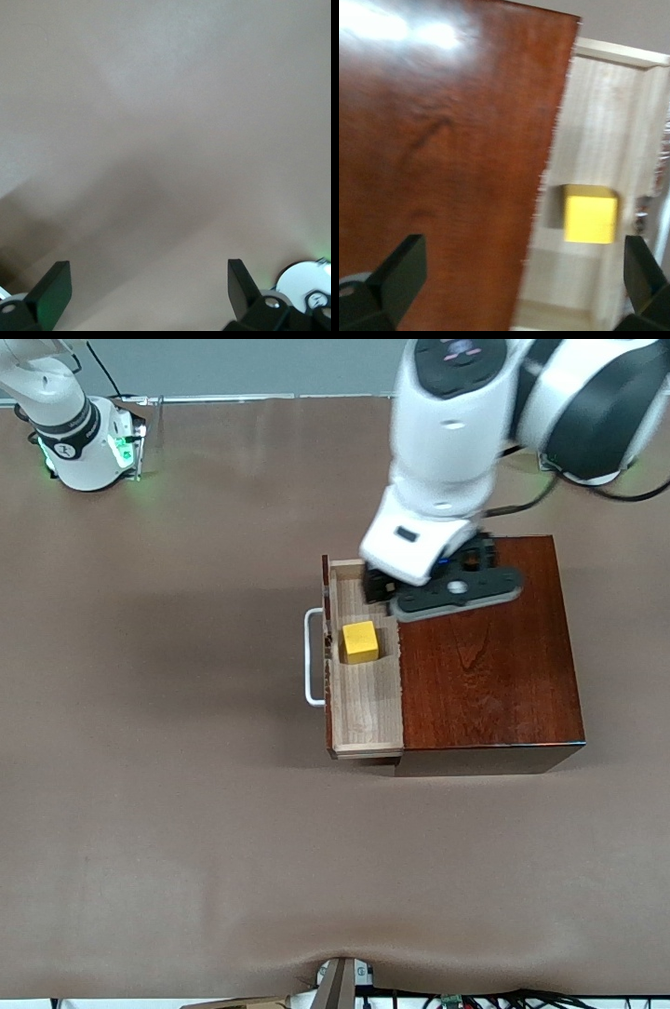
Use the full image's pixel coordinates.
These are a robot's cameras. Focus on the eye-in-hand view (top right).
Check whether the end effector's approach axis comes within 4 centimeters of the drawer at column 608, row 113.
No.
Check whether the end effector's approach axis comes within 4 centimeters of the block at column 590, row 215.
No.
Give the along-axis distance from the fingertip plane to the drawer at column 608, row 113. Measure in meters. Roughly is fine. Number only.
0.23
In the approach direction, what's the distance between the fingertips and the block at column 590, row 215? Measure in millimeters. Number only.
184
